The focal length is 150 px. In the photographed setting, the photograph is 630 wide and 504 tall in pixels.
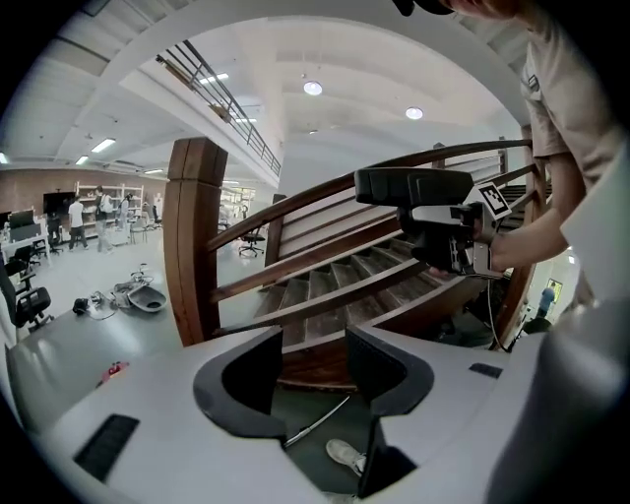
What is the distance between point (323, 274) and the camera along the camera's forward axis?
5.796ft

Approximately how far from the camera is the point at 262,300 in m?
1.633

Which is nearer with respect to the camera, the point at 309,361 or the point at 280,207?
the point at 280,207

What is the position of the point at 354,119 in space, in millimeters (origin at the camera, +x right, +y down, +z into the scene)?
(1551, -5229, 4527)

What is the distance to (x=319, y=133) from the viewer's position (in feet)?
5.342

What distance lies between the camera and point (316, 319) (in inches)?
37.51

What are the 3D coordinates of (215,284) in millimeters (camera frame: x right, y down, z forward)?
(-435, 135, 575)

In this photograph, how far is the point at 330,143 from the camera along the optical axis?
162.9 centimetres

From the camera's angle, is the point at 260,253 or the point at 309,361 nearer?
the point at 309,361

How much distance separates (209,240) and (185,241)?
8.6 centimetres

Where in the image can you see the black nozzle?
(412, 185)

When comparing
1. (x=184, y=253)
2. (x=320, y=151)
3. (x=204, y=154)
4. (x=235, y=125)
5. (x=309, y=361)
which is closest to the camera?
(x=204, y=154)

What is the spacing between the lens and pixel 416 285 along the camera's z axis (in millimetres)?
843

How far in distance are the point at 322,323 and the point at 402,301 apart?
0.505 m

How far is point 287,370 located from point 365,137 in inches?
97.01

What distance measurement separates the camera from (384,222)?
1.511 feet

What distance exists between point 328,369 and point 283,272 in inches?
27.12

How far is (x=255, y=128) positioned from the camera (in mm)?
3649
